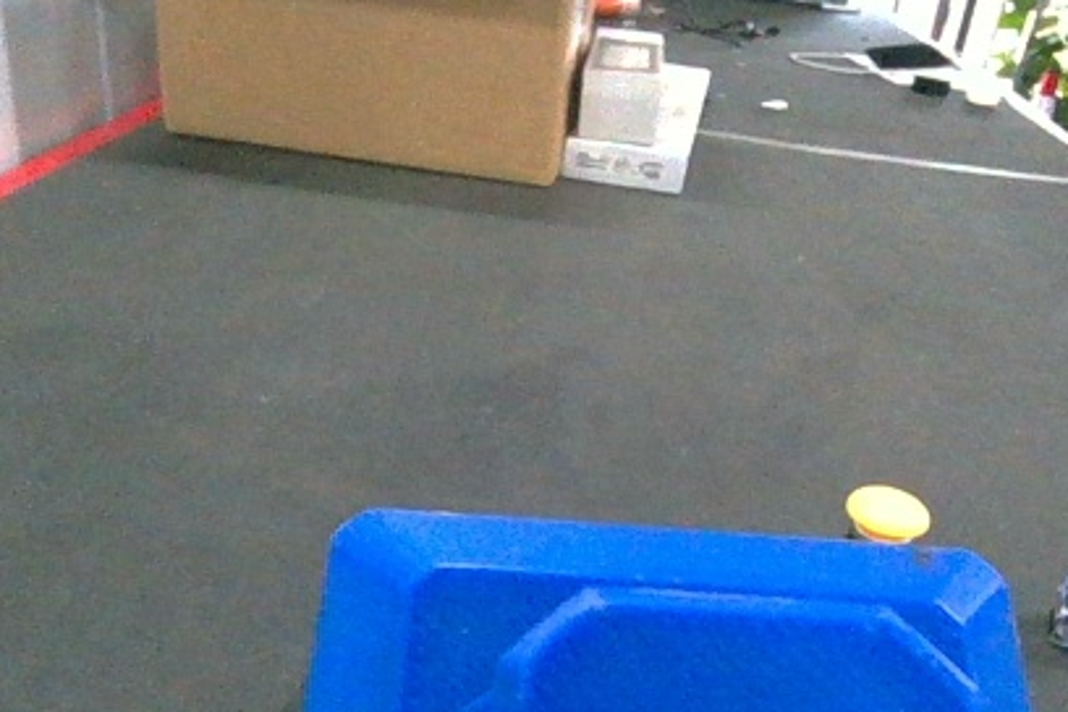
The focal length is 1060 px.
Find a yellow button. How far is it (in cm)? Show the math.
Position in the image: (886, 514)
Edge pixels: (846, 513), (927, 513)
Span in pixels = 927 - 846 = 81 px
Real span: about 3.9 cm
Depth = focal length * real span / span in pixels = 1060 * 3.9 / 81 = 51.0 cm
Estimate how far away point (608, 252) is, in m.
1.031
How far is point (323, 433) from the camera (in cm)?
68.8
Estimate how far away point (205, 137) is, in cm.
122.6
